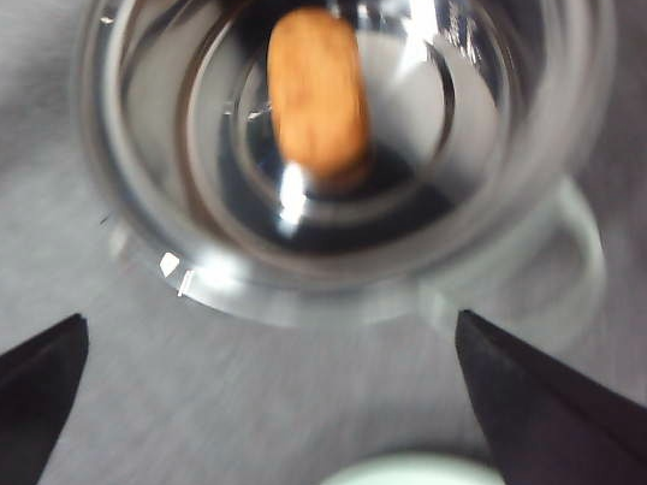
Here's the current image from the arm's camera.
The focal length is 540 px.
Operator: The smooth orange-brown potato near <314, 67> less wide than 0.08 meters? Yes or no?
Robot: yes
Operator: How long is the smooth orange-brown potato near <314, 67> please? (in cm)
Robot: ~9.4 centimeters
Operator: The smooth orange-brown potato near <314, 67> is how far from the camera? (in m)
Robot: ~0.276 meters
